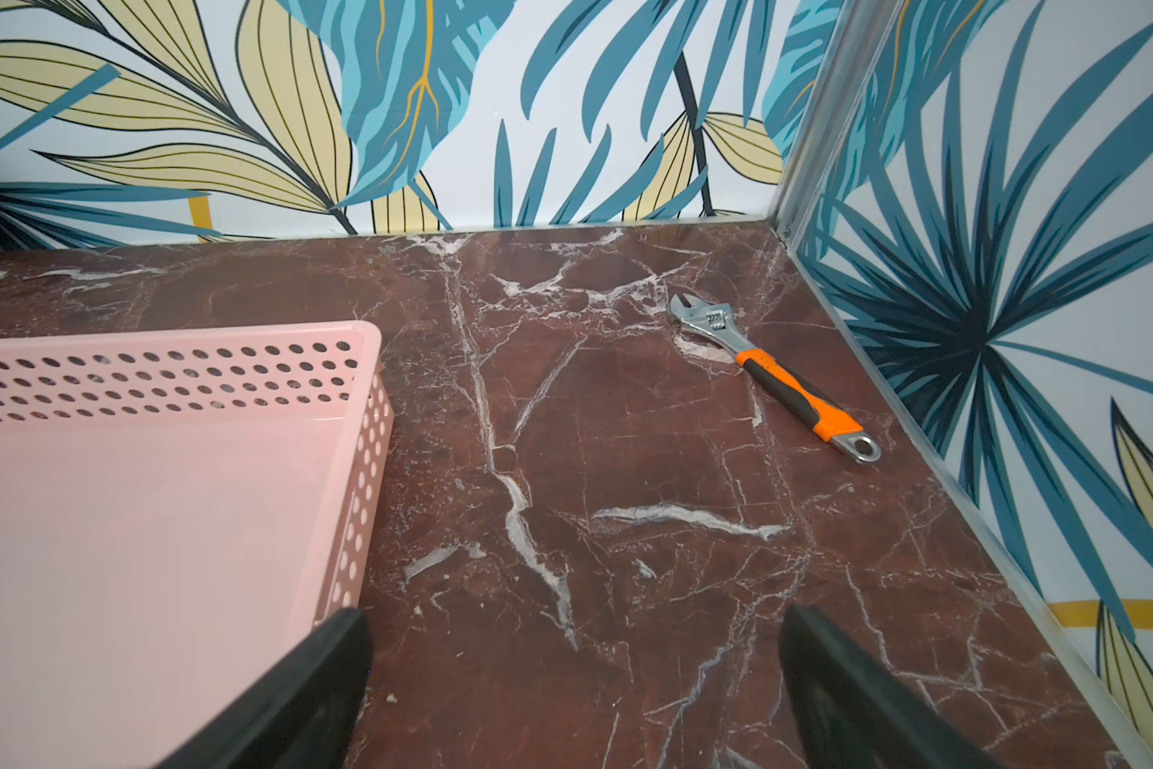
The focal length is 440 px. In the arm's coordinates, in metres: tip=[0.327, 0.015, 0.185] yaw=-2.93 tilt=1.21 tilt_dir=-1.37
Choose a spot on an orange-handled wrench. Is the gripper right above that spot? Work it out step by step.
Orange-handled wrench: pixel (769, 370)
Spot straight below the gripper: (566, 734)
Gap right in the image ≈ 0.163 m
Gap up in the image ≈ 0.224 m
Image right, in the arm's axes = (cos(yaw), sin(yaw)) = (cos(-2.93), sin(-2.93)) = (-0.978, -0.210)
Image up, in the arm's axes = (-sin(yaw), cos(yaw)) = (0.210, -0.978)
Move = gap right × image right + gap up × image up = 0.163 × (-0.978, -0.210) + 0.224 × (0.210, -0.978) = (-0.112, -0.253) m
Goal = tip + move = (0.327, 0.015) + (-0.112, -0.253) = (0.215, -0.238) m
Length of the move = √((-0.112)² + (-0.253)²) = 0.277 m
Lined up (within 0.02 m)? 0.277 ≥ 0.02, so no
